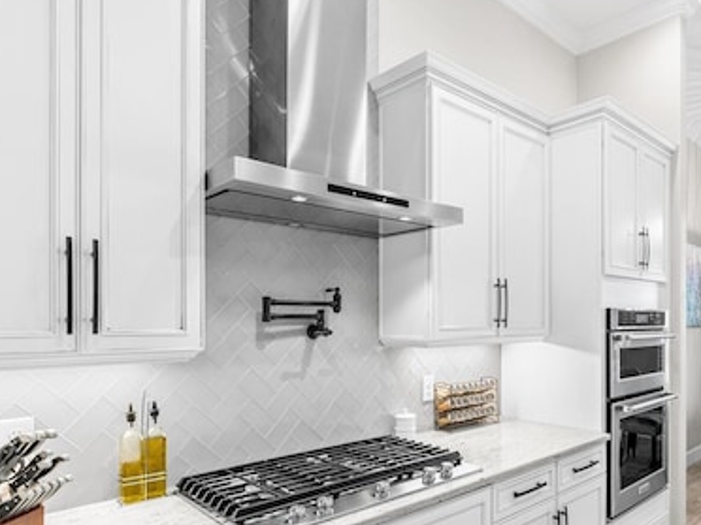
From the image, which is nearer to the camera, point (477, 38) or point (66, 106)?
point (66, 106)

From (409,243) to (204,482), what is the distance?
1.19m

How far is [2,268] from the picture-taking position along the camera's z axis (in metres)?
1.31

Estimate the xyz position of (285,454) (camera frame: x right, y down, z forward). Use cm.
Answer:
(-24, 73, 200)

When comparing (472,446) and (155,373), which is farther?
(472,446)

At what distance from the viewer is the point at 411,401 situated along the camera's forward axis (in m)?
2.46

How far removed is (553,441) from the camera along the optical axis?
228cm

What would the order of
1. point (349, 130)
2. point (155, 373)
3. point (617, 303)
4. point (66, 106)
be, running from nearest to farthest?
1. point (66, 106)
2. point (155, 373)
3. point (349, 130)
4. point (617, 303)

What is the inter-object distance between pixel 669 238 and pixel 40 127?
311 centimetres

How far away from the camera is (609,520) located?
237cm

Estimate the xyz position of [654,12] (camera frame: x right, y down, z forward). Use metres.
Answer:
(1.81, -1.47, 3.16)

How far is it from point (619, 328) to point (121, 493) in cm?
221

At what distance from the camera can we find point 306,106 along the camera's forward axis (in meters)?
1.98

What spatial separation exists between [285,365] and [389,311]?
0.52 metres

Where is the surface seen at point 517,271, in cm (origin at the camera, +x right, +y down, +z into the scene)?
(81, 5, 252)

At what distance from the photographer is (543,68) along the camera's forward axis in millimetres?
3340

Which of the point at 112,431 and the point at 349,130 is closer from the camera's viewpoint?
the point at 112,431

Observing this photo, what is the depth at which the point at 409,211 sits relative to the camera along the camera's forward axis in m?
1.93

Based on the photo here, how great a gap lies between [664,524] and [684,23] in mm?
2957

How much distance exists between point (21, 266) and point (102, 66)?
0.54m

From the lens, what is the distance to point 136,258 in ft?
4.89

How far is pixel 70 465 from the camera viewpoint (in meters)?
1.60

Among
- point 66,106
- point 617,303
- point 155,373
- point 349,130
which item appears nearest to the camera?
point 66,106
